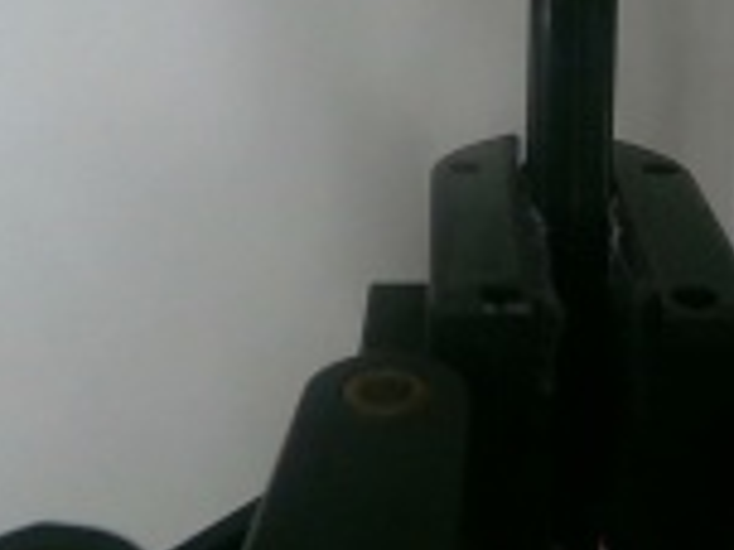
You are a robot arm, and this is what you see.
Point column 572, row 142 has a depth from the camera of 8.9 centimetres.
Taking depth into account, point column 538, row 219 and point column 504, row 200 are 0.4 centimetres apart.
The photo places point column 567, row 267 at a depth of 9.1 centimetres.
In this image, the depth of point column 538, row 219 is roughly 9.2 centimetres.
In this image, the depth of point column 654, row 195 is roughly 9.6 centimetres.
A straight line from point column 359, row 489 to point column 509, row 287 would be 2.3 centimetres long.
